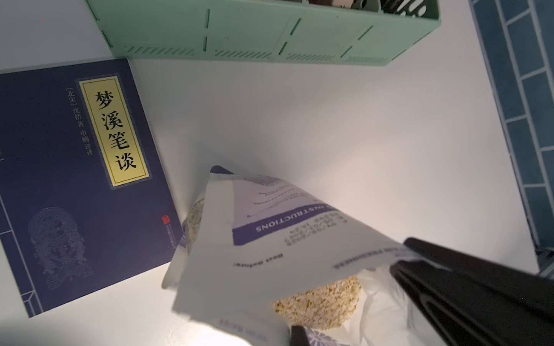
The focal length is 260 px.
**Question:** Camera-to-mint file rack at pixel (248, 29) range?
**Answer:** Somewhere near 23.8 centimetres.

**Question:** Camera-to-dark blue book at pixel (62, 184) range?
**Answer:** Somewhere near 23.1 centimetres.

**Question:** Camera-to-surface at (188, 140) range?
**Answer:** Somewhere near 27.1 centimetres.

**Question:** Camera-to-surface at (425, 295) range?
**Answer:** Somewhere near 8.0 centimetres.

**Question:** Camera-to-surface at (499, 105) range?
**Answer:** Somewhere near 46.5 centimetres.

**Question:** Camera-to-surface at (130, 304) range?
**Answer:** Somewhere near 24.2 centimetres.

